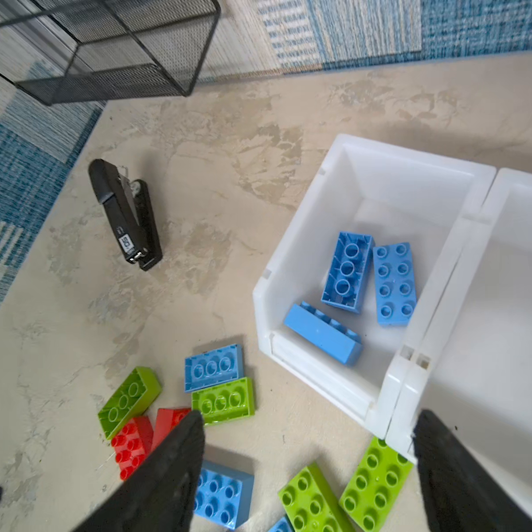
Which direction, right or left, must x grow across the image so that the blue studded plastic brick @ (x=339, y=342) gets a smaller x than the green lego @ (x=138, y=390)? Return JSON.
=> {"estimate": "left"}
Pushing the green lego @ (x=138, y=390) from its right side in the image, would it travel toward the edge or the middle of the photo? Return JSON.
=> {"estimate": "the edge"}
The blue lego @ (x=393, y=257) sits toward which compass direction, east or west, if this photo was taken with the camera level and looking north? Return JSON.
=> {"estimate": "east"}
